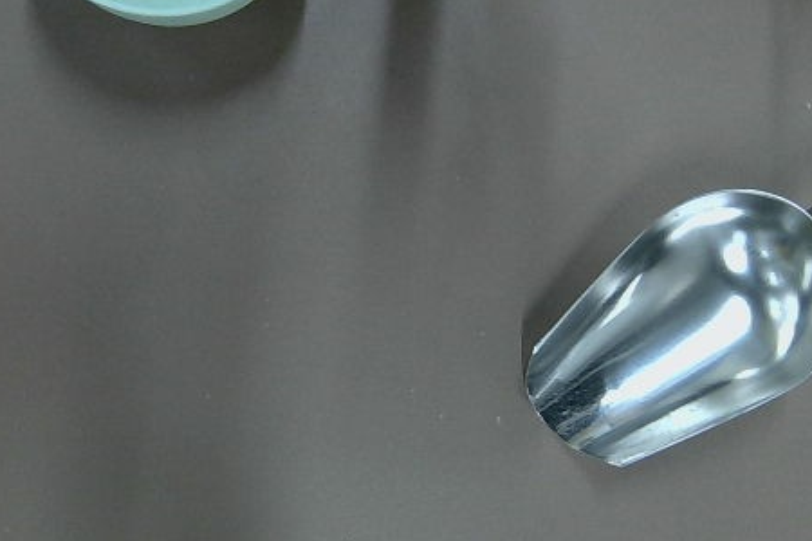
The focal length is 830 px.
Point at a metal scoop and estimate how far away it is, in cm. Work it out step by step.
Pixel: (713, 314)
Edge pixels: (700, 197), (791, 388)
Apparent size = √((791 - 700)² + (388 - 197)²) = 212 px
True size ≈ 9.5 cm
Distance = focal length × true size / apparent size = 830 × 9.5 / 212 = 37.2 cm
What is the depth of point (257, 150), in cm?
40.7
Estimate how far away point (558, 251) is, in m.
0.410
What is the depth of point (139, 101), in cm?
40.7
